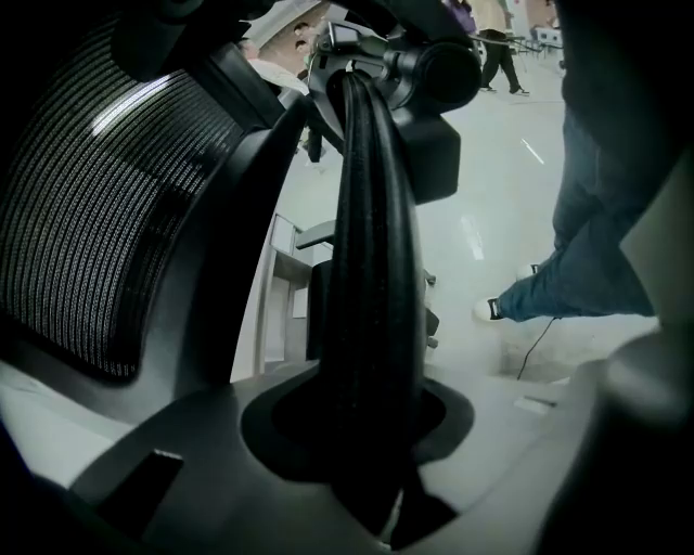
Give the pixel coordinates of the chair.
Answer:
(119, 217)

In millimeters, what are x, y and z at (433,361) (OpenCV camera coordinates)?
(484, 482, 819)

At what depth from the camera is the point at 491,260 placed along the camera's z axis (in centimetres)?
79.6

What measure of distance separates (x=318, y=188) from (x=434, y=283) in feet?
6.013

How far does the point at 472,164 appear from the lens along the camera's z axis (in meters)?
1.016

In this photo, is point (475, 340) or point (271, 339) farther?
point (271, 339)

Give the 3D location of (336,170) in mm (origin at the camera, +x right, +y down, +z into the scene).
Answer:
(-153, -1383, 1898)

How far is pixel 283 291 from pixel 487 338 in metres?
1.286

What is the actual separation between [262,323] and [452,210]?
137.4cm

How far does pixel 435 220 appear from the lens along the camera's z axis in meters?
1.067

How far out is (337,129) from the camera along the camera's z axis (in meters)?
0.175

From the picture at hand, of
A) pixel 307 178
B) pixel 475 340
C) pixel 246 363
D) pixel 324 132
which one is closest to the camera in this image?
pixel 324 132

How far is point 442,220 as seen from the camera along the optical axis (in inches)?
40.79

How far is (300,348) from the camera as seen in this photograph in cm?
92.8

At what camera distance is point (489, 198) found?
0.885 metres

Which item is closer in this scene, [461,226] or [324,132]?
[324,132]

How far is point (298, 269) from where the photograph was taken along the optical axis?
104.3 centimetres

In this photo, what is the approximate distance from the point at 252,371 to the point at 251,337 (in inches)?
5.66
